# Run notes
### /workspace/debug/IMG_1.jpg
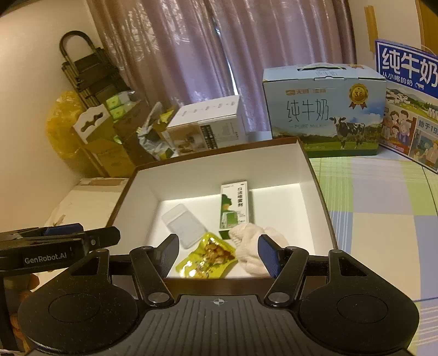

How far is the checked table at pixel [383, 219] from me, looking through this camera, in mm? 292 millimetres
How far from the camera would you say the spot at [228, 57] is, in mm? 1147 millimetres
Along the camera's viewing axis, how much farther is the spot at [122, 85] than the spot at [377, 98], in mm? 1281 millimetres
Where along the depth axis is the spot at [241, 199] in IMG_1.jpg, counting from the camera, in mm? 391 millimetres
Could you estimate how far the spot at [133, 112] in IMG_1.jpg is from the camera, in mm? 1109 millimetres
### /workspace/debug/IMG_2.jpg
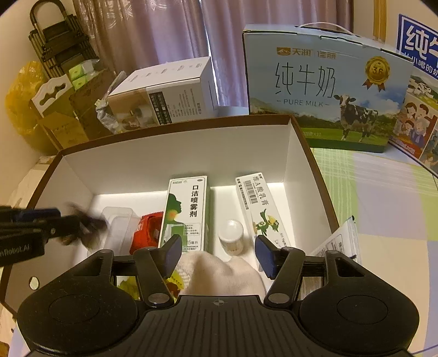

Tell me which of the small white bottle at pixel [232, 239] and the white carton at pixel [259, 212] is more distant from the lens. The white carton
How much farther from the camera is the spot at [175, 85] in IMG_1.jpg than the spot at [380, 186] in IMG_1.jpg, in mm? 1120 millimetres
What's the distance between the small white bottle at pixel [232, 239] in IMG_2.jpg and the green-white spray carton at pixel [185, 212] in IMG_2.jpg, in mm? 77 millimetres
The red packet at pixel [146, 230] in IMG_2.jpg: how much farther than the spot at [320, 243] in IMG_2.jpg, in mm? 99 millimetres
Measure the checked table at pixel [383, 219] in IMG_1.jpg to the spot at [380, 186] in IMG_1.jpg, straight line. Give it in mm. 87 millimetres
